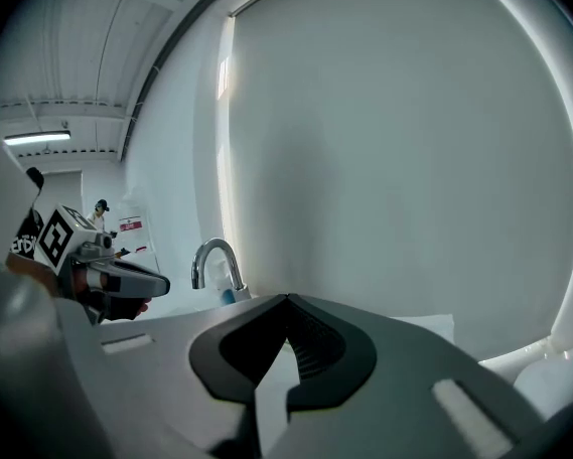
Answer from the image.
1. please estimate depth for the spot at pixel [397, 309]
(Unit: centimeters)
37.5 cm.
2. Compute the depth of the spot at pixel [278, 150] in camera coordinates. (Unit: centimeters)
49.4 cm.
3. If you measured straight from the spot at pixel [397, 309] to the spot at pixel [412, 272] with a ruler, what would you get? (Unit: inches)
5.1 in.
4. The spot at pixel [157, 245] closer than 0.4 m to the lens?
No.
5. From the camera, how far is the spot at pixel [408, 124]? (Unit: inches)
11.3 in.
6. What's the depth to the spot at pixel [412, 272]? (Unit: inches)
13.6 in.
